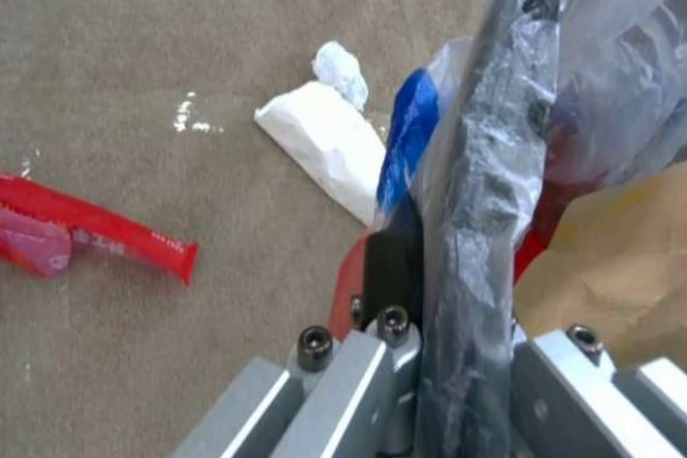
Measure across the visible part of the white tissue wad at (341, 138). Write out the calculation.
Real size ≈ 10.7 cm
Edges: (307, 173), (363, 117)
Apparent size = √((363 - 307)² + (173 - 117)²) = 79 px
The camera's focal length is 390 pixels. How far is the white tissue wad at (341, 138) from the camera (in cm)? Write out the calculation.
Distance from the camera = focal length · real size / apparent size = 390 · 10.7 / 79 = 52.8 cm
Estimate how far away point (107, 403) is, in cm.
35.6
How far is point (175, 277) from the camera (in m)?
0.411
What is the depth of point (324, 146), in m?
0.509
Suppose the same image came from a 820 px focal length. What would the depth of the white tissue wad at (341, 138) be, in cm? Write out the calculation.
Distance from the camera = focal length · real size / apparent size = 820 · 10.7 / 79 = 111.1 cm
